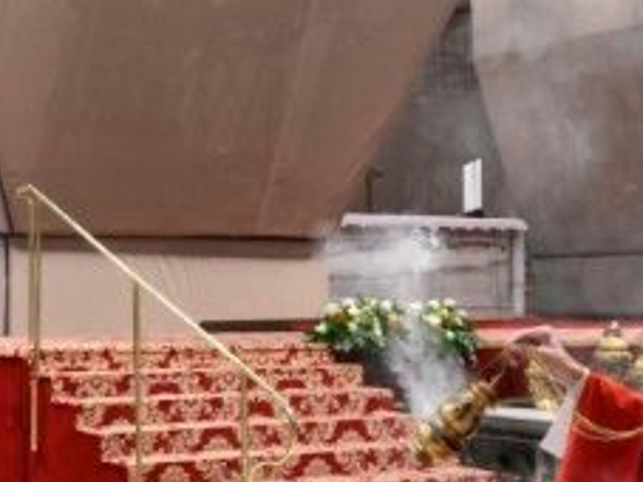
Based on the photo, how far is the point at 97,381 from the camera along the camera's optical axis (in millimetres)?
7746

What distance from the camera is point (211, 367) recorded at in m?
8.52

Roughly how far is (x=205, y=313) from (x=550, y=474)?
351 centimetres

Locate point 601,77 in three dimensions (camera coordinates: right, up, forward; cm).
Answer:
(261, 154, 1449)

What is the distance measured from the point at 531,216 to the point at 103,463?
922 cm

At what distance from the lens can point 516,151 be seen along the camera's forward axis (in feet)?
50.6

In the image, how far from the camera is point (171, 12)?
967 centimetres

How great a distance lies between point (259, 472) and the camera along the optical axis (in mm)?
7418

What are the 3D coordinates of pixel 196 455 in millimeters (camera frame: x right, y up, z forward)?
(-614, -1042, 7368)

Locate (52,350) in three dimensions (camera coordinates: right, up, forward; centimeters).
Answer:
(-145, -59, 801)

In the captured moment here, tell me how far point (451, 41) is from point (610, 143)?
5.94 meters

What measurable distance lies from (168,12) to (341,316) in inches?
89.1

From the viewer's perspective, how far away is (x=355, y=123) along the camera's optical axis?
1086 cm

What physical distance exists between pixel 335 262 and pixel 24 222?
4719 millimetres

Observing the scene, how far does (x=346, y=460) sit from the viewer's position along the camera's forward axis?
25.7ft

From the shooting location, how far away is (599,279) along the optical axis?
15.1m

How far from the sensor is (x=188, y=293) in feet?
34.8

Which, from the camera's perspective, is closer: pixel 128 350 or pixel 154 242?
pixel 128 350

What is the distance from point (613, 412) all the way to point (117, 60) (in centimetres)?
629

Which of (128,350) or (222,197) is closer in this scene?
(128,350)
